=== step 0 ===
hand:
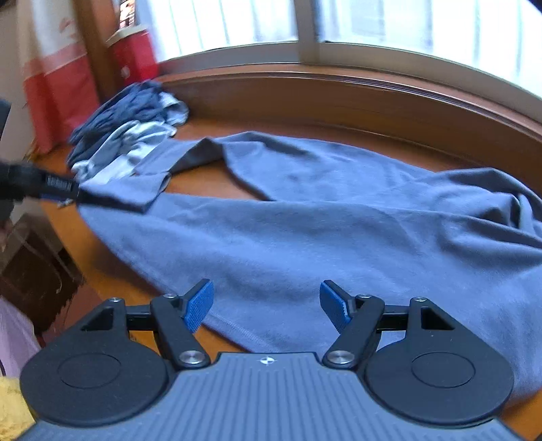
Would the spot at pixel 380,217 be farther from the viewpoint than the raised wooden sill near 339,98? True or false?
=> false
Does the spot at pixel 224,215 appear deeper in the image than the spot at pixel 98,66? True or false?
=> false
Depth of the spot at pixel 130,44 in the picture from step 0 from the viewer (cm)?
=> ~53.0 centimetres
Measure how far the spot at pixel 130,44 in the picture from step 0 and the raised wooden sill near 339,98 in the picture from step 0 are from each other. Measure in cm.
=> ~65.9 centimetres
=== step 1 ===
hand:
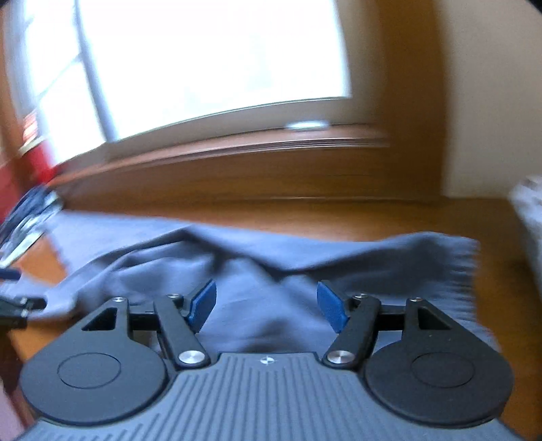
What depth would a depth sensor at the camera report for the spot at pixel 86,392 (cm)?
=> ~3.5 centimetres
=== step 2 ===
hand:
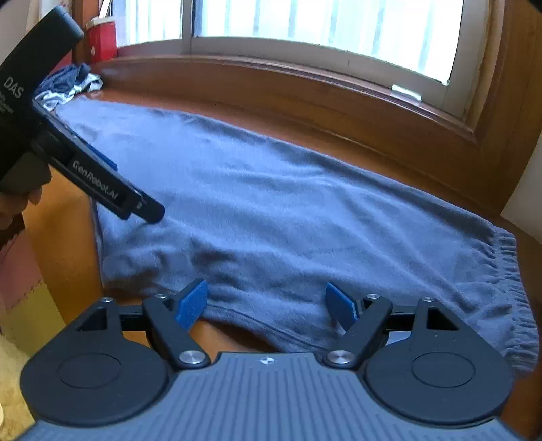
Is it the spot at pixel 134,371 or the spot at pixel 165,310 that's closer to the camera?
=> the spot at pixel 134,371
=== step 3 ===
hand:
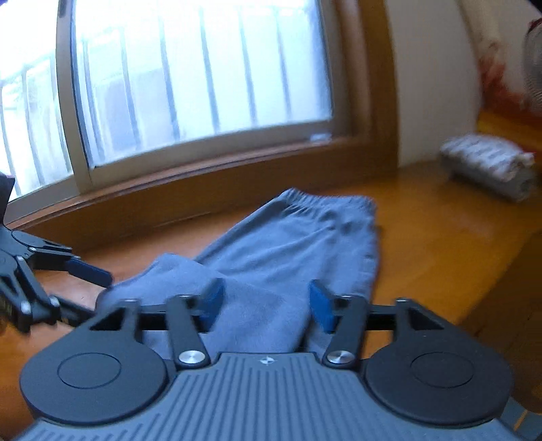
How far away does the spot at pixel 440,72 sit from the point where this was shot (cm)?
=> ~52.7 centimetres
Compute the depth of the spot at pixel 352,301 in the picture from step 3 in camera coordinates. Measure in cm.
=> ~8.4 centimetres
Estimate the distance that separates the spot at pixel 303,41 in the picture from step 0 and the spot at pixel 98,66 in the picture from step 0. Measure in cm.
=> ~72.0 centimetres
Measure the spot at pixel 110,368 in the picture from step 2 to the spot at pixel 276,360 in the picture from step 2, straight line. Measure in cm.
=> ~3.9 centimetres
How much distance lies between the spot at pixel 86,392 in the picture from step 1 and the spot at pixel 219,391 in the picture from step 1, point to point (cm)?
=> ~3.0 centimetres
